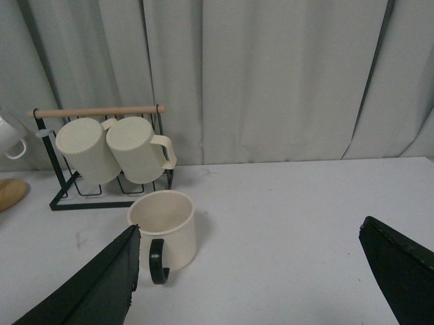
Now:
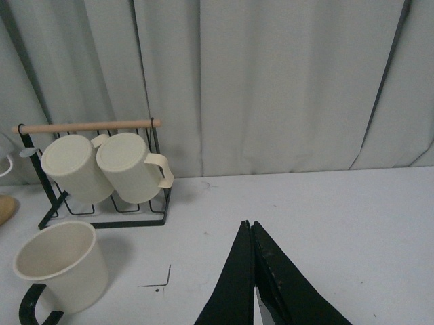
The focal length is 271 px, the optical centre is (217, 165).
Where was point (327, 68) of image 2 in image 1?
[319, 61]
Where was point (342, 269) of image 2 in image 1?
[331, 243]
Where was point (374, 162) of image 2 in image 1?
[365, 152]
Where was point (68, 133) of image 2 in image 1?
[79, 117]
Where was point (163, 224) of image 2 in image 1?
hidden
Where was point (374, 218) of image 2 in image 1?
[363, 201]
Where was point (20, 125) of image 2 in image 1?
[35, 110]
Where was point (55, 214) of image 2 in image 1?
[65, 195]
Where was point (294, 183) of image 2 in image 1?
[289, 170]
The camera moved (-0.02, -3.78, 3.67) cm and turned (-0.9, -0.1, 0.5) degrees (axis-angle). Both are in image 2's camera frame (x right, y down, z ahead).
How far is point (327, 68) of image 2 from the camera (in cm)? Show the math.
Same point in image 1: (319, 61)
Lens distortion: small
With the camera's turn undone = (319, 61) rotated by (0.9, 0.1, -0.5) degrees = (319, 55)
Shift in y = 55 - 68 = -13 px
Pixels from centre = 55 - 165 = -110 px
Depth = (focal length * move down - pixels from centre * move ahead) / shift = (271 * (-3.78) - (-110) * 3.67) / (-13) = (-1024.38 - (-403.7)) / (-13) = -620.68 / (-13) = 47.7 cm
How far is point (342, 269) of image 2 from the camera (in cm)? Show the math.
Same point in image 1: (331, 243)
Lens distortion: small
With the camera's turn undone = (331, 243) rotated by (0.9, 0.1, -0.5) degrees = (332, 237)
Shift in y = 237 - 269 = -32 px
Pixels from centre = 237 - 165 = 72 px
Depth = (focal length * move down - pixels from centre * move ahead) / shift = (271 * (-3.78) - 72 * 3.67) / (-32) = (-1024.38 - 264.24) / (-32) = -1288.62 / (-32) = 40.3 cm
